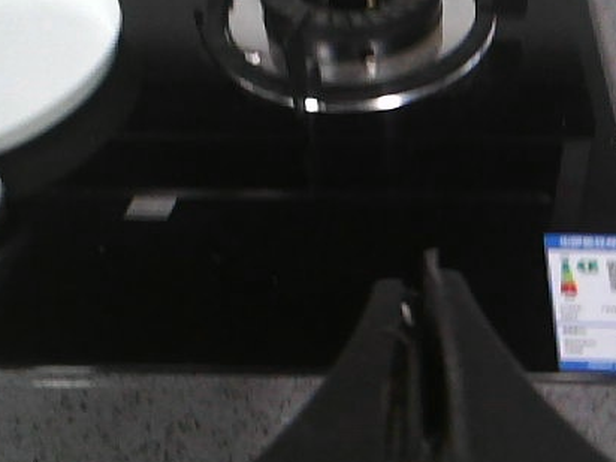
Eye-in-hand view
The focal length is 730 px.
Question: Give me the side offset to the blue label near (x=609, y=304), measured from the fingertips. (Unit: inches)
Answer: Maybe 3.2 in right.

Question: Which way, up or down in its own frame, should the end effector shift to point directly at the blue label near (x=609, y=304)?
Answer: Move down.

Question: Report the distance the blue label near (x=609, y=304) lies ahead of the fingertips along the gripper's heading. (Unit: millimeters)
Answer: The blue label near (x=609, y=304) is 172 mm ahead.

